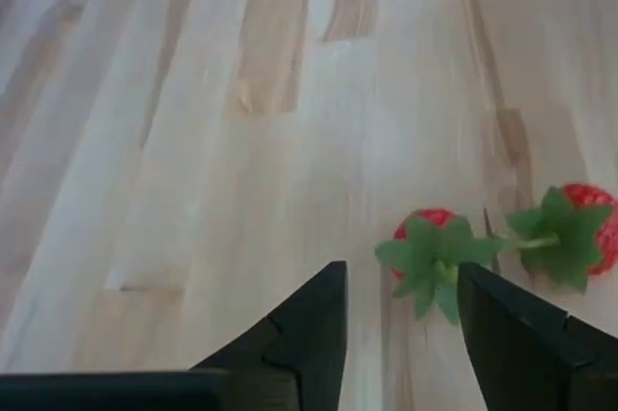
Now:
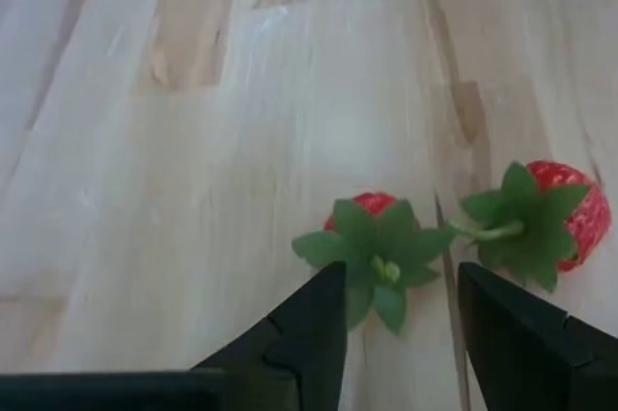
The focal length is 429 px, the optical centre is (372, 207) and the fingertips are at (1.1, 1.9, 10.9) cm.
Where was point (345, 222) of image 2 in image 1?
[414, 233]
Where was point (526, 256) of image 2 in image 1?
[561, 263]
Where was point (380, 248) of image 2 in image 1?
[443, 255]
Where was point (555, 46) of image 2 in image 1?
[591, 75]
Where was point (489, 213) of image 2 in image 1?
[531, 227]
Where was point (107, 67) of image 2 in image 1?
[201, 95]
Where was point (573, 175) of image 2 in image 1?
[602, 196]
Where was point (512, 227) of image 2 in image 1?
[549, 239]
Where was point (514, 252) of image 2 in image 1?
[552, 259]
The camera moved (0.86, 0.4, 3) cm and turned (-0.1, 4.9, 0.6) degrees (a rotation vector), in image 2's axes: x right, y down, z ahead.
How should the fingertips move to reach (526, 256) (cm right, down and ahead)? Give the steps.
In image 1: (561, 263)
Lens distortion: small
With the camera's turn undone = (561, 263) rotated by (0.1, -4.9, -0.6) degrees = (519, 259)
Disparity in x = 519 − 526 = -7 px, too small to triangulate
Depth by eye ≈ 11.5 cm
Right of the camera = (x − centre x) × depth / focal length = (526 − 372) × 11.5 / 429 = 4.1 cm
Down from the camera = (y − centre y) × depth / focal length = (256 − 207) × 11.5 / 429 = 1.3 cm
Offset = (right, down, depth) − fingertips = (4.1, 1.3, 11.5) − (1.1, 1.9, 10.9) = (3.0, -0.6, 0.6) cm
Would closing now pinch that exact spot? maybe
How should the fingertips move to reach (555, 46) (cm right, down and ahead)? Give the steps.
In image 1: (591, 75)
Lens distortion: small
With the camera's turn undone = (591, 75) rotated by (0.1, -4.9, -0.6) degrees = (545, 77)
Disparity in y = 77 − 46 = 31 px
Pixels from centre = 77 − 207 = -130 px
Depth = (focal length × move down − pixels from centre × move ahead) / disparity = (429 × 0.4 − (-130) × 3) / 31 = (171.6 − (-390)) / 31 = 561.6 / 31 = 18.1 cm
Right of the camera = (x − centre x) × depth / focal length = (555 − 372) × 18.1 / 429 = 7.7 cm
Down from the camera = (y − centre y) × depth / focal length = (46 − 207) × 18.1 / 429 = -6.8 cm
Offset = (right, down, depth) − fingertips = (7.7, -6.8, 18.1) − (1.1, 1.9, 10.9) = (6.6, -8.7, 7.2) cm
Would closing now pinch that exact spot? no
